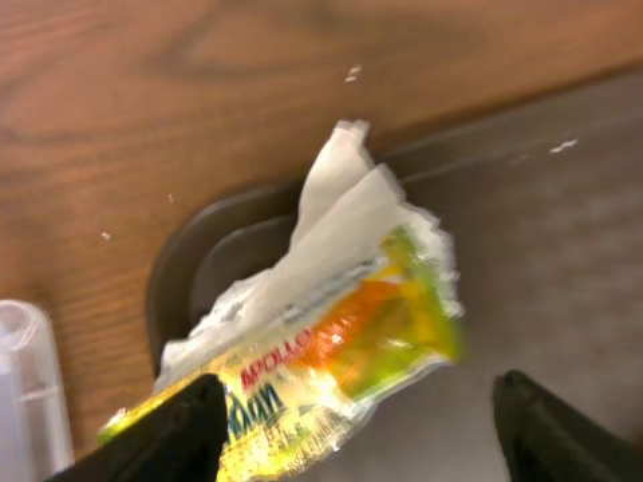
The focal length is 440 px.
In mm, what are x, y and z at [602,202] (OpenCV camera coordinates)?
(131, -18, 192)

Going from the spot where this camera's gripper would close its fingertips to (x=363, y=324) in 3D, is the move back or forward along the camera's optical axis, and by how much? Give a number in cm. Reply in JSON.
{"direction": "forward", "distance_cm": 6.5}

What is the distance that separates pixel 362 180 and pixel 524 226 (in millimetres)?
81

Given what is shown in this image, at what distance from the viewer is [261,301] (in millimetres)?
166

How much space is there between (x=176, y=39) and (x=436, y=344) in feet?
0.735

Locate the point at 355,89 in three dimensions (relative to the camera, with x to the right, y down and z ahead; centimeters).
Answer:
(1.8, -8.1, 23.1)

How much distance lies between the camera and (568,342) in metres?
0.181

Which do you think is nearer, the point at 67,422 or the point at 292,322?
the point at 292,322

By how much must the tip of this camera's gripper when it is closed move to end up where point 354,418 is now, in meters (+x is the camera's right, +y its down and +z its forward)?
(0.005, 0.031, 0.062)

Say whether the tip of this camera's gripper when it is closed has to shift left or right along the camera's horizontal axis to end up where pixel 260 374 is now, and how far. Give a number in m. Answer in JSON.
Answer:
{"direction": "left", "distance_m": 0.028}

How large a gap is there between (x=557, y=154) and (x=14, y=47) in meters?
0.317

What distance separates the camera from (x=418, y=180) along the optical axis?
0.691 feet

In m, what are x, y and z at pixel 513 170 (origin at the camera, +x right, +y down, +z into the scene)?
(0.093, -0.034, 0.203)

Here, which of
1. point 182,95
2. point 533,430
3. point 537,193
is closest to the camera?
point 533,430

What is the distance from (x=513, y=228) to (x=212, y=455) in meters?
0.162

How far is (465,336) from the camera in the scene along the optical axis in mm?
189

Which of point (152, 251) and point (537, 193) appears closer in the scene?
point (537, 193)

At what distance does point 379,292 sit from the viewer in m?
0.161

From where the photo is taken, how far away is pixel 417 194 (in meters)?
0.209

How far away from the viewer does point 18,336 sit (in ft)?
0.719

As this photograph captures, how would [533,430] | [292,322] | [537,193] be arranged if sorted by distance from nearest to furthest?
1. [533,430]
2. [292,322]
3. [537,193]

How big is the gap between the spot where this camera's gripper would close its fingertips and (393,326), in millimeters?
67

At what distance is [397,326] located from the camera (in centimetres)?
15.8

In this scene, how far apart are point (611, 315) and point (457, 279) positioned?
6.8 cm

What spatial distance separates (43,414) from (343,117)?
7.99 inches

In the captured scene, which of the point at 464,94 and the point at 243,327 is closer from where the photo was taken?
the point at 243,327

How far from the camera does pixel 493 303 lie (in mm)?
190
